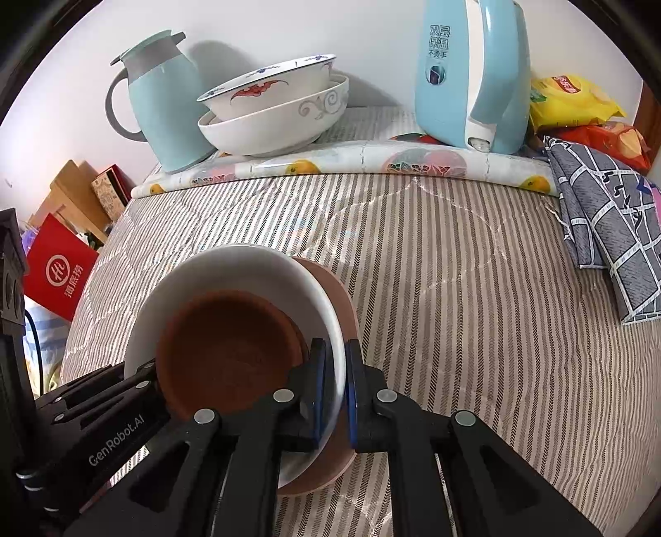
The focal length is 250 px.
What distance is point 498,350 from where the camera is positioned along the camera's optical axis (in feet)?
0.472

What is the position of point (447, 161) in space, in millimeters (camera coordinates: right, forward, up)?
(105, 203, 113)

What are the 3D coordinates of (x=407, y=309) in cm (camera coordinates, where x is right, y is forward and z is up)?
(5.0, 17.1, -2.0)

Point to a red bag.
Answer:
(58, 269)

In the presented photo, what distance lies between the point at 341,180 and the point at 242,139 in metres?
0.115

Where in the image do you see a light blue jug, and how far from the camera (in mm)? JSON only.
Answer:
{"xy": [165, 103], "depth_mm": 232}

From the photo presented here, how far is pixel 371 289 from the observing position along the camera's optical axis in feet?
0.599

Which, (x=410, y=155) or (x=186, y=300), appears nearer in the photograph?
(x=186, y=300)

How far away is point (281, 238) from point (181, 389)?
154 mm

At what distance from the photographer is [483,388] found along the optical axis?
5.27 inches

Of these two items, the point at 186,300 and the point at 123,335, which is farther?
the point at 123,335

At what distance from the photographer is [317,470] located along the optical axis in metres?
0.091

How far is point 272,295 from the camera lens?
135 mm

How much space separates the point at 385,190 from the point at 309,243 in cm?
9.0

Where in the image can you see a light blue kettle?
[475,74]

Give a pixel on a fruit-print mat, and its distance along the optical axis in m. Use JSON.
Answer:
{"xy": [351, 161], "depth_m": 0.228}

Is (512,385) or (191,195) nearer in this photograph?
(512,385)

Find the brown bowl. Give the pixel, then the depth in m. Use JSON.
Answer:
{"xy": [227, 347], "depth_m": 0.117}

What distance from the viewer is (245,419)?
0.225 feet

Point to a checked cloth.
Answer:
(612,231)

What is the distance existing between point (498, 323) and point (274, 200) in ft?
0.763

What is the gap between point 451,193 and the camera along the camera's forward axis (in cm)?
21.4

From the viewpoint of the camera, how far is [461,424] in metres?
0.061
